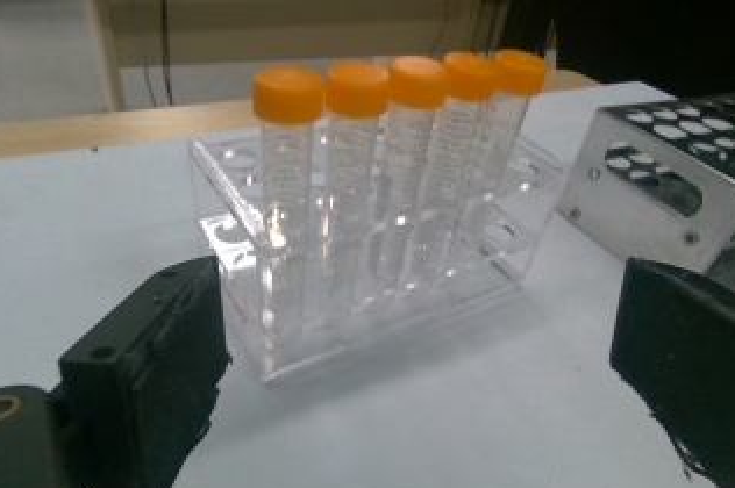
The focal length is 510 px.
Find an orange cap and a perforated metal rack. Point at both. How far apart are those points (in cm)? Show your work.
Orange cap: at (287, 87), depth ≈ 14.2 cm
Perforated metal rack: at (715, 182), depth ≈ 25.3 cm
Gap in the image plane ≈ 19.8 cm
Depth gap = 25.3 − 14.2 = 11.1 cm
Straight-line distance = √(gap in the image plane² + depth gap²) = √(19.8² + 11.1²) = 22.7 cm
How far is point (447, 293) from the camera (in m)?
0.264
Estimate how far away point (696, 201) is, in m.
0.283
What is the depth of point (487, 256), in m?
0.245
